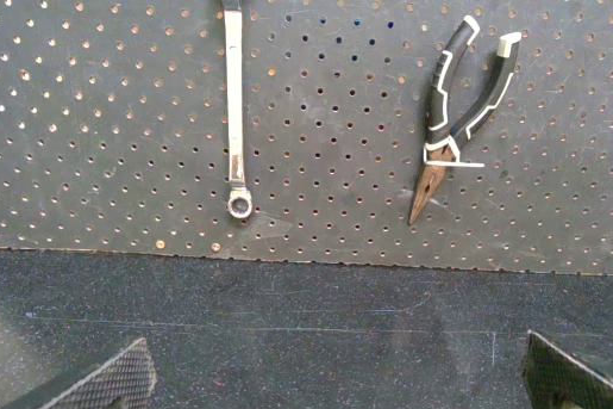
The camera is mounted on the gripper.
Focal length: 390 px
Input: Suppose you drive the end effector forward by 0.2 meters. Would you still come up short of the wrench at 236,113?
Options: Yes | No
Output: Yes
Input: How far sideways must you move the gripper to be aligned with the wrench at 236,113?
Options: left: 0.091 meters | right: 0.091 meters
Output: left: 0.091 meters
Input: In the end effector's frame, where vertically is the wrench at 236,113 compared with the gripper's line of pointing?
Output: Up: 0.008 meters
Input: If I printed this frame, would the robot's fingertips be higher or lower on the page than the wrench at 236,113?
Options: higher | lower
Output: lower
